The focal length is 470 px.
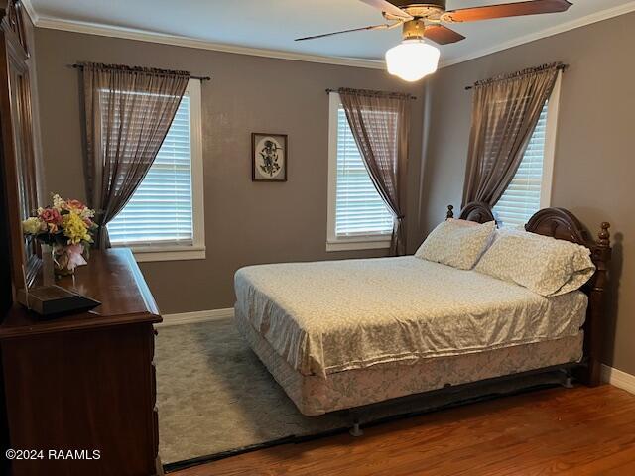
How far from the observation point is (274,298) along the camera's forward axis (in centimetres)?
294

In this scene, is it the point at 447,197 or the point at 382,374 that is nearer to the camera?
the point at 382,374

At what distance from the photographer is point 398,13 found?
2326mm

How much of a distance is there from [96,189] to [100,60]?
1086mm

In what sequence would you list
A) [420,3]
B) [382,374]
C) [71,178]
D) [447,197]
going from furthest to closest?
[447,197]
[71,178]
[382,374]
[420,3]

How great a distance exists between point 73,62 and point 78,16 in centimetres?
41

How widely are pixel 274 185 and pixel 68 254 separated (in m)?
2.52

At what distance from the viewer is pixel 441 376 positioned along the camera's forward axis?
9.34ft

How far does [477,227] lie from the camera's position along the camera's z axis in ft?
12.8

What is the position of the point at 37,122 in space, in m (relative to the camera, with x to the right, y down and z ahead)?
(-2.14, -0.88, 3.55)

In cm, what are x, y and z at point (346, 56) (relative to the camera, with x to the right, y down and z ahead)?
(29, -183, 469)

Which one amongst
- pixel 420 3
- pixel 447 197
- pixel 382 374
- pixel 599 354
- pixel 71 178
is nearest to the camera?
pixel 420 3

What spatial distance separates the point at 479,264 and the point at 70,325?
9.74 ft

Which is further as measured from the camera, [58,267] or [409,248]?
[409,248]

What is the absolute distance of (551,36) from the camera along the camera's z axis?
12.3 ft

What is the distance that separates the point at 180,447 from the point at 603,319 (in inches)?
115

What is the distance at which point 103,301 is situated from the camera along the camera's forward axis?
2.01 meters

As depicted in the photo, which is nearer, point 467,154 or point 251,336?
point 251,336

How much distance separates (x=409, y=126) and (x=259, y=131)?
1674mm

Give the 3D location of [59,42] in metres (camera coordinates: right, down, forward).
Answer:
(-2.10, -1.59, 3.78)

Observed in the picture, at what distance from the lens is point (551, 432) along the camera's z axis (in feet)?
8.99

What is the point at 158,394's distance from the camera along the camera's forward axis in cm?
311

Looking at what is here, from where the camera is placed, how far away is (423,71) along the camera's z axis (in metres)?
2.46
